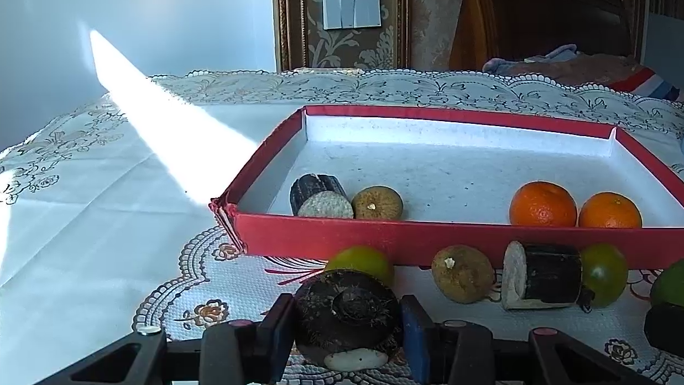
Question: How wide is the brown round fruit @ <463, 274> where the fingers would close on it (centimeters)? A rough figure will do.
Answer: 3 cm.

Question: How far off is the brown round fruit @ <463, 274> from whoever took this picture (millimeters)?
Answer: 187 mm.

